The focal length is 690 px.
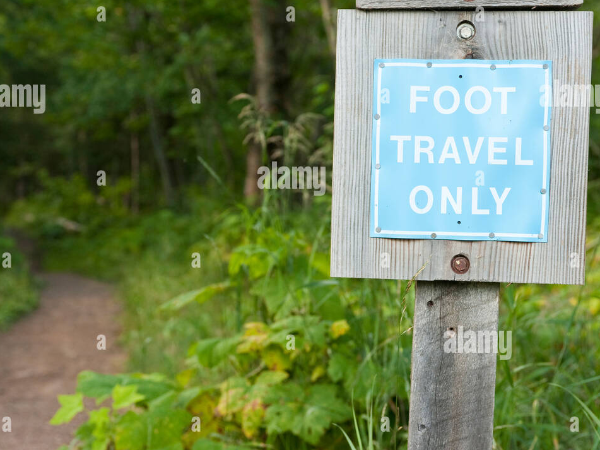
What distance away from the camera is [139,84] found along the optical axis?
52.3ft

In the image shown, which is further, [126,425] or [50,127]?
[50,127]

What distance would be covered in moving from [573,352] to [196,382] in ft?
7.50

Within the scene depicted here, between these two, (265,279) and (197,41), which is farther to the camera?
(197,41)

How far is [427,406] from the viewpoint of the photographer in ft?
6.34

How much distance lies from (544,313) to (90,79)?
16.1 metres

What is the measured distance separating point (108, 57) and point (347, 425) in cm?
1522

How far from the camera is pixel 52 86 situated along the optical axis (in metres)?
24.5

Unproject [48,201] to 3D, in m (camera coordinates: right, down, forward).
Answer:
(-8.96, -0.86, 24.60)

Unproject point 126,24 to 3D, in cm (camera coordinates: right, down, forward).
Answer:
(-443, -512, 1755)

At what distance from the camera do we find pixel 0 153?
2406 centimetres

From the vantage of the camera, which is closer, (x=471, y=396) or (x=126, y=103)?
(x=471, y=396)

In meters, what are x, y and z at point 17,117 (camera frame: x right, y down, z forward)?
(-10.51, -4.00, 25.66)

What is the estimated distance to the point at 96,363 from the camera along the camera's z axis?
6.77m

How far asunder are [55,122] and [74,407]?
24.7m

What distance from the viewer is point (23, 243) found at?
1863 centimetres

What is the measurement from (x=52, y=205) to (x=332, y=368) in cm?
2252

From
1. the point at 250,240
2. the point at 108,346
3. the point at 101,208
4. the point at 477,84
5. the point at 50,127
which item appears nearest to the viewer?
the point at 477,84

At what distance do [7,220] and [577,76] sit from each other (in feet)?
89.1

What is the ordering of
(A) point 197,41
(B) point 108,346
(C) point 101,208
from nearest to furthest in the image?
(B) point 108,346, (A) point 197,41, (C) point 101,208

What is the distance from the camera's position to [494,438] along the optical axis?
265 cm

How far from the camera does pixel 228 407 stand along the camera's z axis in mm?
3022

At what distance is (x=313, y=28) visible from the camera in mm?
14636
